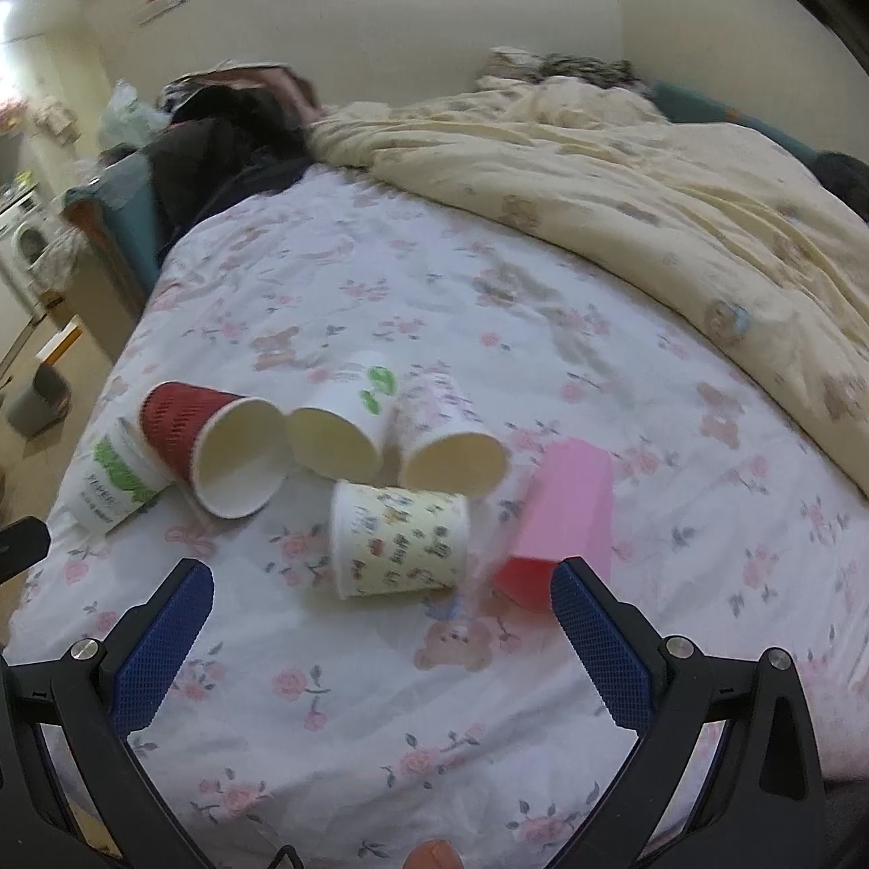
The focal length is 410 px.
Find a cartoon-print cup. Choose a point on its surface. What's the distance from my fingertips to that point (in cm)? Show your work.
Where the fingertips would meet: pixel (384, 557), depth ~ 12.9 cm
Cartoon-print cup: pixel (392, 538), depth ~ 20.6 cm
Forward = object depth - fingertip depth = 20.6 - 12.9 = 7.7 cm
Right of the fingertips ~ 0.5 cm
Down from the fingertips ~ 1.1 cm
Straight-line distance = sqrt(forward**2 + right**2 + down**2) = sqrt(7.7**2 + 0.5**2 + 1.1**2) = 7.8 cm
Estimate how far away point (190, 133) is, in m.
0.621
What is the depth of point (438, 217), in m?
0.527
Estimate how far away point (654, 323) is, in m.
0.329
